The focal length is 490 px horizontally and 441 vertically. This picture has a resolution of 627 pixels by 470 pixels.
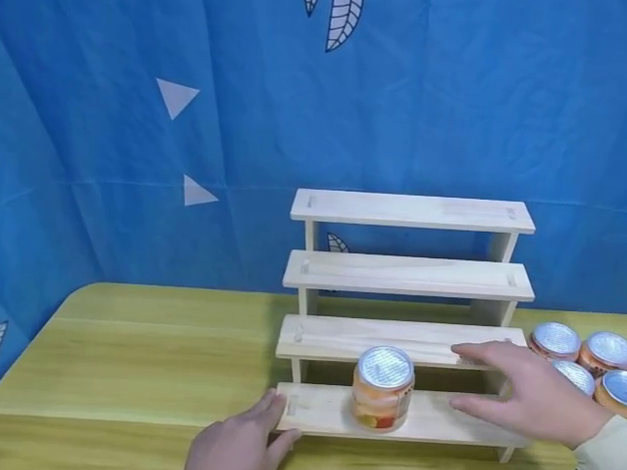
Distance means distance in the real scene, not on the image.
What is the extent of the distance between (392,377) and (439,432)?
11.5 centimetres

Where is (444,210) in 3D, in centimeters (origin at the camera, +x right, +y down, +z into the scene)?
(16.4, -3.4, 59.3)

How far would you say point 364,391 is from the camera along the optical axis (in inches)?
19.23

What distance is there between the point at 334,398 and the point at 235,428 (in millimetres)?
129

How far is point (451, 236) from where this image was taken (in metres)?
0.692

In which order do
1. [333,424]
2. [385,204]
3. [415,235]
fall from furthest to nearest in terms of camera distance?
[415,235] > [385,204] > [333,424]

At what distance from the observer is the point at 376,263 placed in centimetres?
59.0

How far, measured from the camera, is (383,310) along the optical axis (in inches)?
29.58

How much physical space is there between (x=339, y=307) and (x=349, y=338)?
7.68 inches

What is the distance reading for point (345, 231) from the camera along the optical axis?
0.714 meters

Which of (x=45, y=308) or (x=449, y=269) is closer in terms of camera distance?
(x=449, y=269)

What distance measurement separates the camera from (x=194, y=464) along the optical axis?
46.3 centimetres

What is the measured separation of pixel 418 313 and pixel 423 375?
0.221 m

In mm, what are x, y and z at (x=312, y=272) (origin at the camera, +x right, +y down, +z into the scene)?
(-1, 50, 585)

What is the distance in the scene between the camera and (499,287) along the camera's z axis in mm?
565

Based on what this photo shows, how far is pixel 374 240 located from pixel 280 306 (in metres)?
0.193

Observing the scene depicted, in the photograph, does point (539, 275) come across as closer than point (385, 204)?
No

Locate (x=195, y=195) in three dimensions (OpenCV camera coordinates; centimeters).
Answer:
(-16.1, -5.9, 69.8)

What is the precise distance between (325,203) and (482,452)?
37.9 cm

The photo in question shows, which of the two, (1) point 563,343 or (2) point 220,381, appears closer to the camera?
(1) point 563,343

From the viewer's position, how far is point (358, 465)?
540 mm

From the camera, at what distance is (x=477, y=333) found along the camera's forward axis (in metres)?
0.553

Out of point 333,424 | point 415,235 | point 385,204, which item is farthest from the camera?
point 415,235
